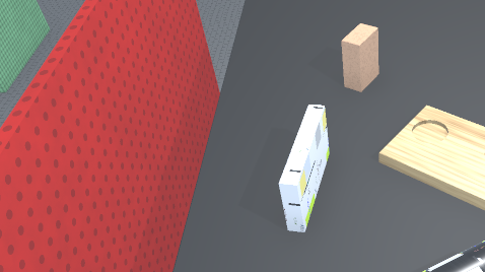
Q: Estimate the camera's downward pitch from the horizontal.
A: roughly 39 degrees
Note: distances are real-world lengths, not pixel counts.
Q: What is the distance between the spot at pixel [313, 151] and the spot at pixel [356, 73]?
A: roughly 22.1 cm
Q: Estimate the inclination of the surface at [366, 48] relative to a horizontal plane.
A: roughly 90 degrees
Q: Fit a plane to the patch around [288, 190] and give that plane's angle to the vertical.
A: roughly 0 degrees
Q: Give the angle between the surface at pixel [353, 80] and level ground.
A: roughly 90 degrees
